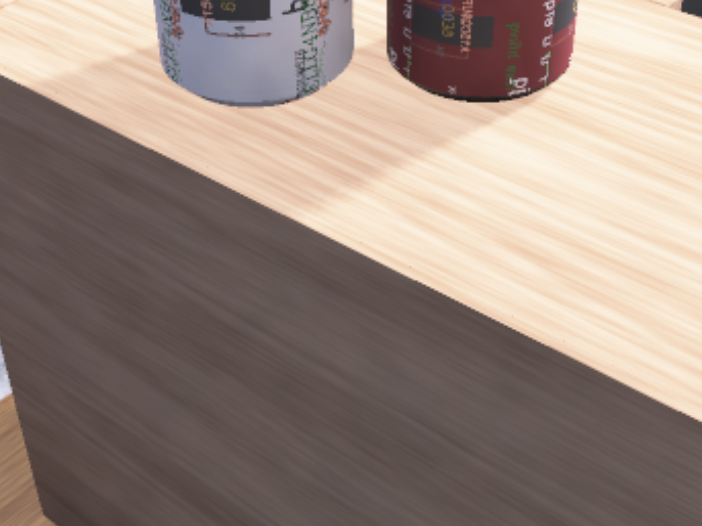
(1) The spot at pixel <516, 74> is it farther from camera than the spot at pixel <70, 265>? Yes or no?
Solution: No
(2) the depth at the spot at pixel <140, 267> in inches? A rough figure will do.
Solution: ~17 inches
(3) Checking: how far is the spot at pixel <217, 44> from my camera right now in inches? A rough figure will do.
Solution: ~16 inches
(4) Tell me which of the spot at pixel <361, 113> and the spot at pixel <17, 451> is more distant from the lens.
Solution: The spot at pixel <17, 451>
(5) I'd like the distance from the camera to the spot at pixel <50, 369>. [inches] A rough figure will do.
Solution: ~21 inches
